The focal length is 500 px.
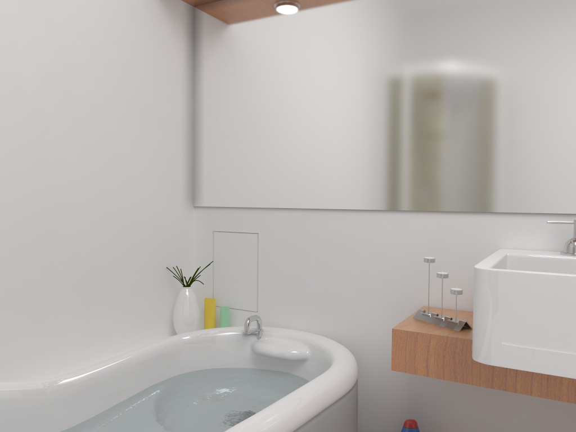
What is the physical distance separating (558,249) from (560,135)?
1.14ft

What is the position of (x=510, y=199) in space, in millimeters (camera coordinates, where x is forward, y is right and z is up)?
(1597, 712, 53)

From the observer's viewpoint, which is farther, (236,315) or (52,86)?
(236,315)

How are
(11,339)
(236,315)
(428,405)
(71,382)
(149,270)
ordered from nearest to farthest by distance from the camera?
(71,382) → (11,339) → (428,405) → (149,270) → (236,315)

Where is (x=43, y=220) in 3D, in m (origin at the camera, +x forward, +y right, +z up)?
(1.60, -0.79, -0.02)

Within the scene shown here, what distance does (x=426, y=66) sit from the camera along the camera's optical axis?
172 centimetres

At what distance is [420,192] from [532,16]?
64cm

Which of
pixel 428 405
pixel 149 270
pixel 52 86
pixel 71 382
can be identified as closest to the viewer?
pixel 71 382

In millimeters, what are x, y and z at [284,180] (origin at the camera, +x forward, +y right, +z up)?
(2007, -15, 144)

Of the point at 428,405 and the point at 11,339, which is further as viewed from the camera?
the point at 428,405

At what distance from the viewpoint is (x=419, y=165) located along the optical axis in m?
1.74

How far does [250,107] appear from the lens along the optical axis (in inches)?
81.8

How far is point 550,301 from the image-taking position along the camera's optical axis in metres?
1.07

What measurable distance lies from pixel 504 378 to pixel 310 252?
868mm

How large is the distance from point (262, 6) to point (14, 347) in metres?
1.54

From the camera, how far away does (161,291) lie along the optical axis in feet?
6.81

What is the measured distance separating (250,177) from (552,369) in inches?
52.8

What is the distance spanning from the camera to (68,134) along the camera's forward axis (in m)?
1.68

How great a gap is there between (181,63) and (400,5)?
3.09 feet

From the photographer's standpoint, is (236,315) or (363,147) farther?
(236,315)

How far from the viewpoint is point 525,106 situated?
157cm

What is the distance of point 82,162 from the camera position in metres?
1.73

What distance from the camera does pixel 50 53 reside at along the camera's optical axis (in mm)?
1611
